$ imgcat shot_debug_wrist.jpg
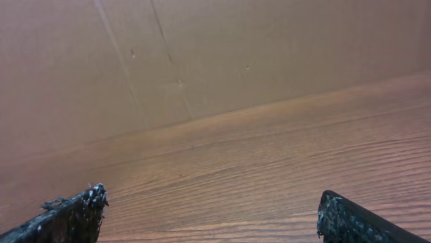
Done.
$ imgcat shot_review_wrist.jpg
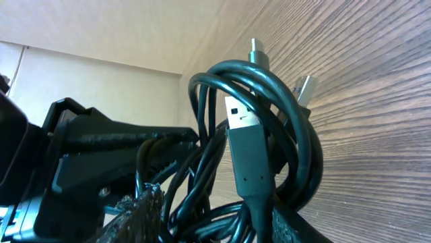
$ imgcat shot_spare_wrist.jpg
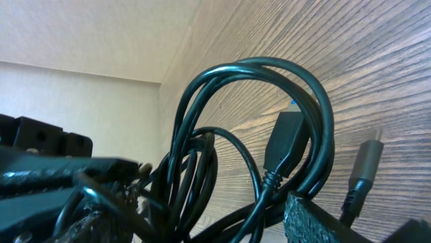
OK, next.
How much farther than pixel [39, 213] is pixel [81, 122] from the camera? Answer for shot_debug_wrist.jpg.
Estimated 251mm.
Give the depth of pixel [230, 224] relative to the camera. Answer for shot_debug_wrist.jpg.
It's 300mm away.
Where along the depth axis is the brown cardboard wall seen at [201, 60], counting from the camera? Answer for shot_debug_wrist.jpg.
Roughly 588mm.
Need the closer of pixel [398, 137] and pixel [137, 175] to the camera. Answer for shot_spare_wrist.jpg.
Pixel [137, 175] is closest.
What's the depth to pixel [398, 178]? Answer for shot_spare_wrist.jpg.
I'd estimate 166mm.
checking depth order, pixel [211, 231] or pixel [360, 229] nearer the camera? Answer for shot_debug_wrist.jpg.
pixel [360, 229]
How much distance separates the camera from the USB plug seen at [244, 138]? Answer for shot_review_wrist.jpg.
About 88mm from the camera.
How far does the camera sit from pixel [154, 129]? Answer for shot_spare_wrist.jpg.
Estimated at 1003mm.
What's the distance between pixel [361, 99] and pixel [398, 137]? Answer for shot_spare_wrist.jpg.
I get 43mm.
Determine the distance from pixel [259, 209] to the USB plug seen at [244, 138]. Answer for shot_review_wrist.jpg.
Roughly 28mm in a straight line.
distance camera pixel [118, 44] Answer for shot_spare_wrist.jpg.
Roughly 726mm from the viewpoint.
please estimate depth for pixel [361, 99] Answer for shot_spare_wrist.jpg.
Somewhere near 192mm.
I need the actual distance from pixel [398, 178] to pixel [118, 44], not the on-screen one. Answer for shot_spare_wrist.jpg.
Just about 783mm.
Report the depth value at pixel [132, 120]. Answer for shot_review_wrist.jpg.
Approximately 946mm.
